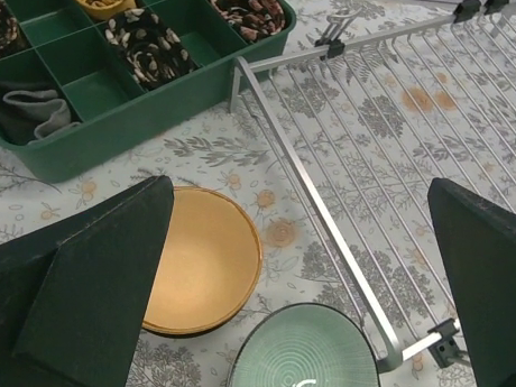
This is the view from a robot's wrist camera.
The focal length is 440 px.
Input: If the end effector travels 10 centimetres straight along where it's pointed, does it stop short of the tan bowl @ (x=212, y=257)?
Output: No.
Input: How far is it from the fingertips to the mint-green bowl @ (x=306, y=352)?
Output: 22.0 centimetres.
Input: In this picture, the tan bowl @ (x=212, y=257) is left of the gripper or right?
Output: Left.
